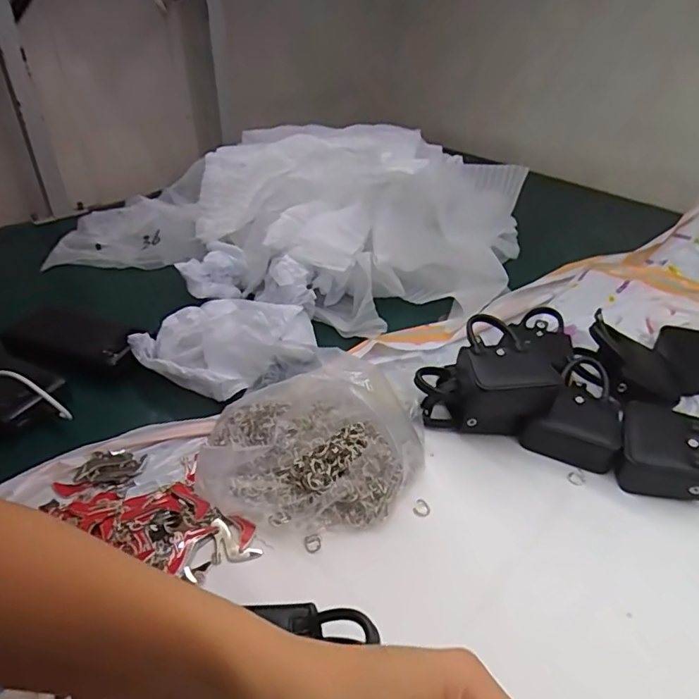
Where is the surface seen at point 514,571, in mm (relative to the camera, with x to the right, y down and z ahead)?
(118, 158, 374)

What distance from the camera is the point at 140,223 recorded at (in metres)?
0.791

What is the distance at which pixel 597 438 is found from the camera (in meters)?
0.427

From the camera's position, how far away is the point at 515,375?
43.4 cm

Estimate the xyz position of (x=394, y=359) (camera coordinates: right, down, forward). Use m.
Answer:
(0.048, 0.011, 0.566)

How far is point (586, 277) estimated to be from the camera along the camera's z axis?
2.203 ft

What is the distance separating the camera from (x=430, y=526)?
0.403m

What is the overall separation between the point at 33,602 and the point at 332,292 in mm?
478

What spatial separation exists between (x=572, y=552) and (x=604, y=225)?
82.7 centimetres

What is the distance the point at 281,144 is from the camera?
745 millimetres

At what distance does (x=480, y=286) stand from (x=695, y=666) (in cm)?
43.7

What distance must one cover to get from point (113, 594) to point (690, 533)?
39.8 cm

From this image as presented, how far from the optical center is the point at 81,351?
55.2 cm

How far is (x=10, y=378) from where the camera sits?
0.451m

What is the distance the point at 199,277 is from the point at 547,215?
738mm

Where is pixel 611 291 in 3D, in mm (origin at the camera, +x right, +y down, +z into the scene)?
(325, -72, 650)

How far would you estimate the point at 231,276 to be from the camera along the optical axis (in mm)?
647

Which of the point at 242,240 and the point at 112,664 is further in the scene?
the point at 242,240

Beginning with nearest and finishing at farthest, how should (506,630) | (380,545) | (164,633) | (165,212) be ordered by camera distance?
(164,633) → (506,630) → (380,545) → (165,212)

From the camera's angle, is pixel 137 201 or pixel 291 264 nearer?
pixel 291 264

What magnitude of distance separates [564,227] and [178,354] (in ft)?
2.729

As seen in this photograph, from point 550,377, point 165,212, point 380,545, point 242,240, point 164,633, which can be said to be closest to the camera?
point 164,633

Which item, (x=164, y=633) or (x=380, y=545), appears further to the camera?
(x=380, y=545)
